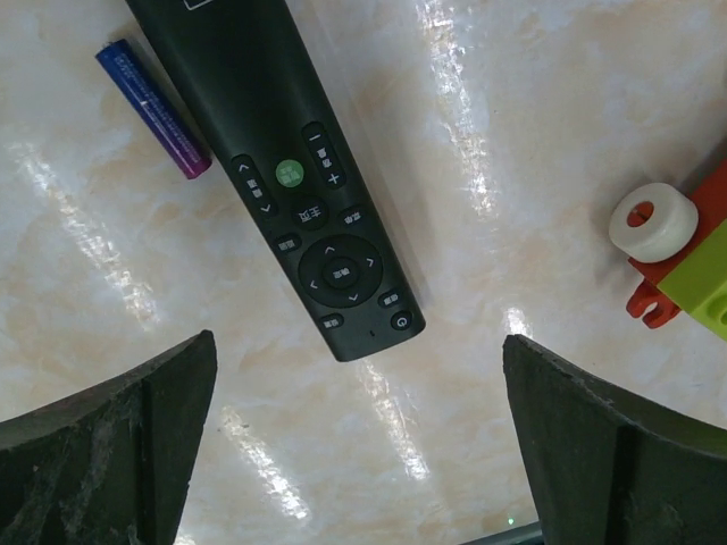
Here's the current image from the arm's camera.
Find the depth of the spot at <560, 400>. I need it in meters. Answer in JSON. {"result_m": 0.104}
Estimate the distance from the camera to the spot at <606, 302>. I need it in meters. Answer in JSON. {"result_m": 0.210}
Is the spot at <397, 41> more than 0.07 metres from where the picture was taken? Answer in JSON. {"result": true}
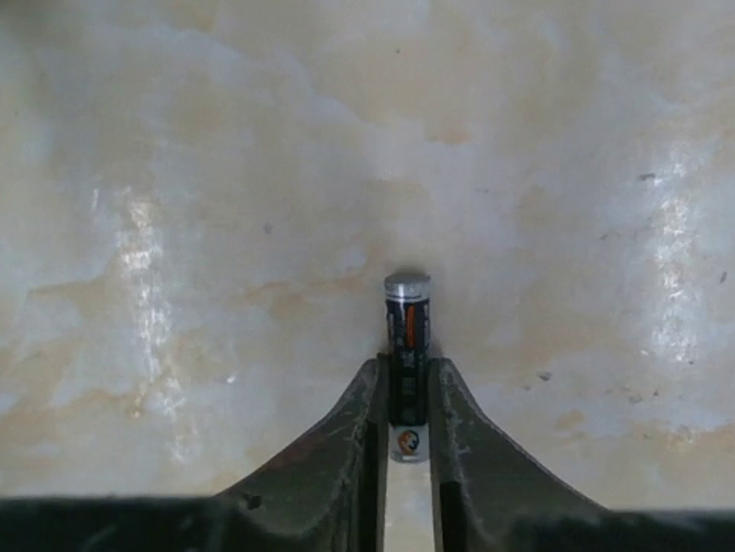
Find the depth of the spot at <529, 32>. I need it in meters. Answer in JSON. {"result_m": 0.133}
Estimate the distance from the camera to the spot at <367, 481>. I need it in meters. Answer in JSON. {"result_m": 0.095}
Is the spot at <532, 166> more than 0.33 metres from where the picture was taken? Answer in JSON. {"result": false}
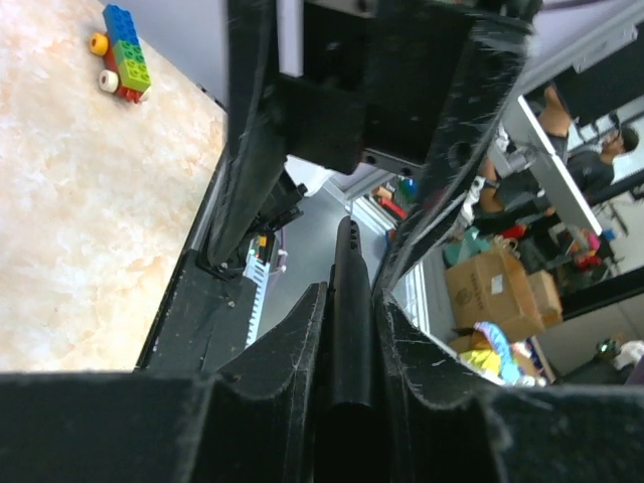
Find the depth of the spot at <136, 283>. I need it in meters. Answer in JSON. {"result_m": 0.515}
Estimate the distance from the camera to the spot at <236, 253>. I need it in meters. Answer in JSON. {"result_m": 0.636}
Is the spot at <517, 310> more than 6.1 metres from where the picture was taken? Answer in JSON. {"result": false}
